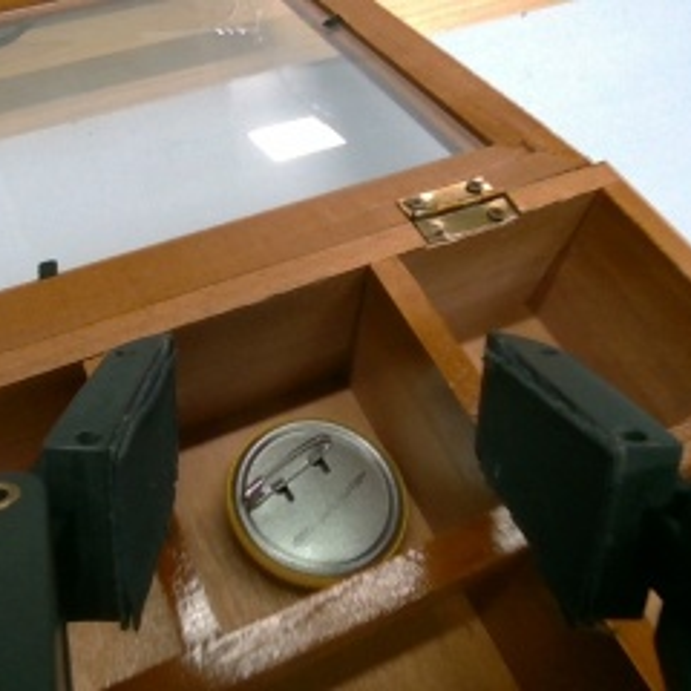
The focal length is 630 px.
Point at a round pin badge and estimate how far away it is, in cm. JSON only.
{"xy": [315, 502], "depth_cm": 14.2}
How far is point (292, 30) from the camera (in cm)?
23.1
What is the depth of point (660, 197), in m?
0.219
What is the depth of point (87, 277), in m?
0.136
